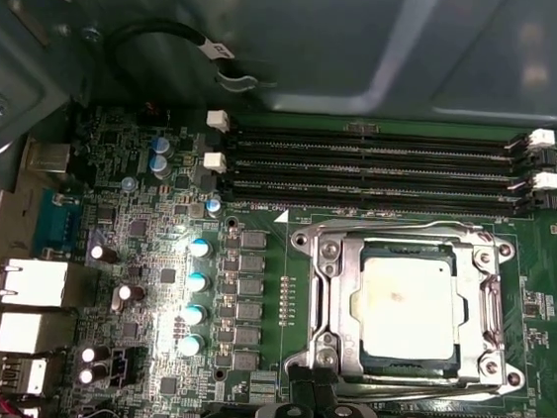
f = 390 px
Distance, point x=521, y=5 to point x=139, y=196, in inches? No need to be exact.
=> 7 in
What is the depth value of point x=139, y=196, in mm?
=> That's 184 mm.
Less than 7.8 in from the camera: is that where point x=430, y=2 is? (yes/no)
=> Yes
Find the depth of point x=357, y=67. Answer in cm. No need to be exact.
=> Approximately 16 cm.
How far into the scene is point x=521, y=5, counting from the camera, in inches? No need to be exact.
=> Roughly 5 in from the viewpoint.
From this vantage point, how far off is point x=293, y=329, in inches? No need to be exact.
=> Close to 7 in.
